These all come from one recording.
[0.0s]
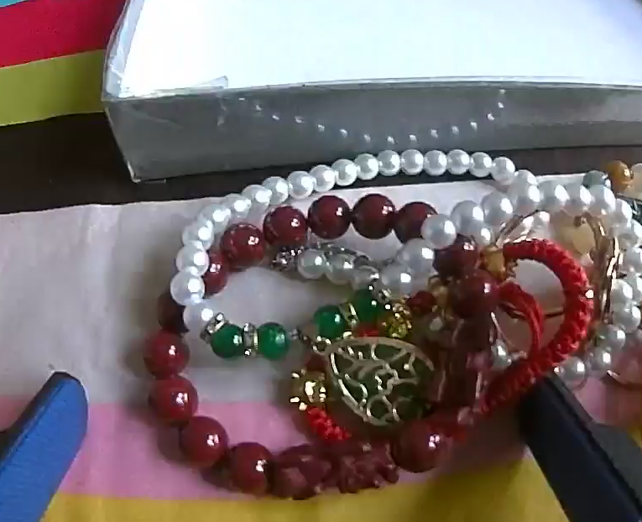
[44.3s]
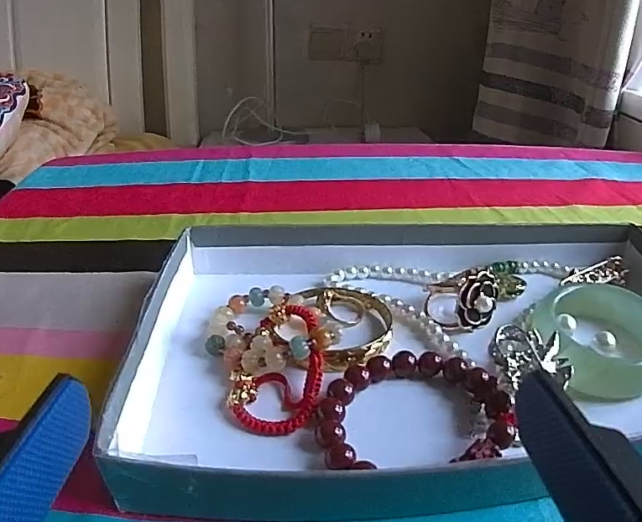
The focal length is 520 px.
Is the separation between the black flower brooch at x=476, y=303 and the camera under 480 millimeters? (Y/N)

Y

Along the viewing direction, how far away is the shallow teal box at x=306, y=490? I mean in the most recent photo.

Approximately 152 millimeters

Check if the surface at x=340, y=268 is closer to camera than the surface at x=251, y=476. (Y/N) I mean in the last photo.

N

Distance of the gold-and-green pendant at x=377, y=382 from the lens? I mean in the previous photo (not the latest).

Approximately 109 millimeters

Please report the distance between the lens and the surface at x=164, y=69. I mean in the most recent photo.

Approximately 1055 millimeters

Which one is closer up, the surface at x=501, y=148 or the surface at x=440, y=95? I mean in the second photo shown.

The surface at x=501, y=148

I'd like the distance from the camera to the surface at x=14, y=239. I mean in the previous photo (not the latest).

Approximately 141 millimeters

